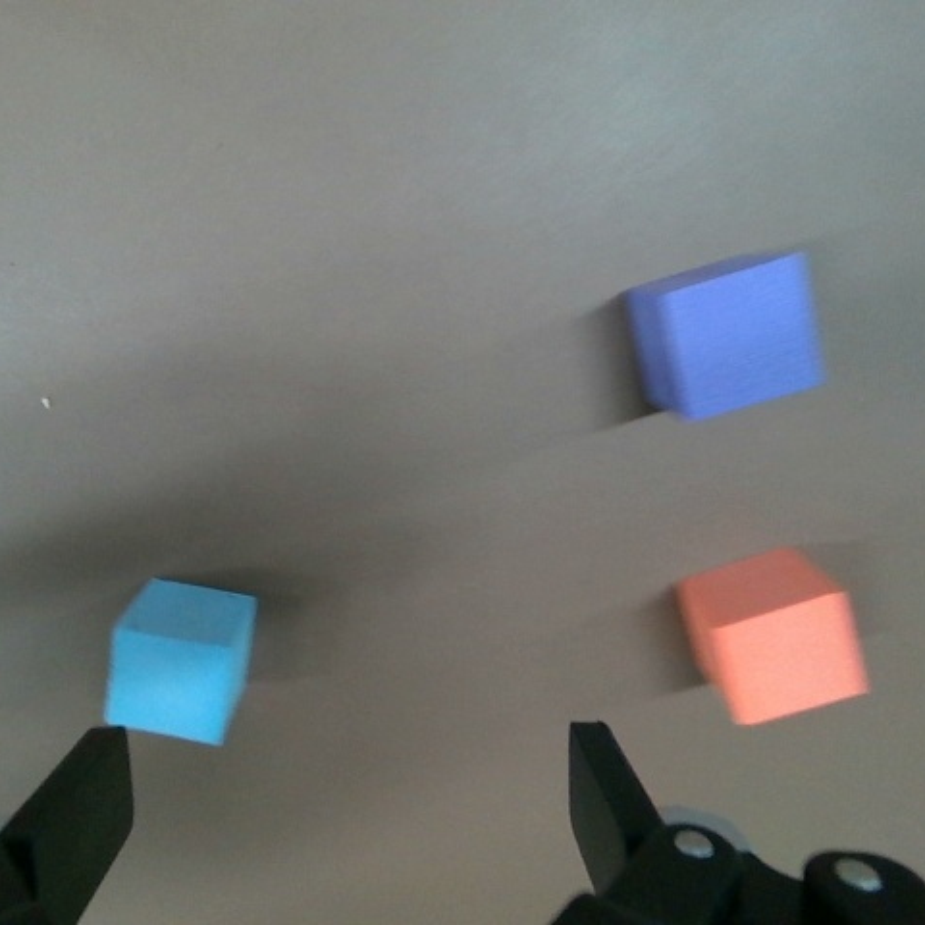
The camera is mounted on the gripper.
[request] Pushing it toward the image centre, which direction does the blue block at column 727, row 338 go: left or right?
[reply] Left
[request] Seen from the wrist camera, if the arm fetches the orange block at column 769, row 621 and brings it back to the gripper's starting point, is the trip back a move to the left?
[reply] Yes
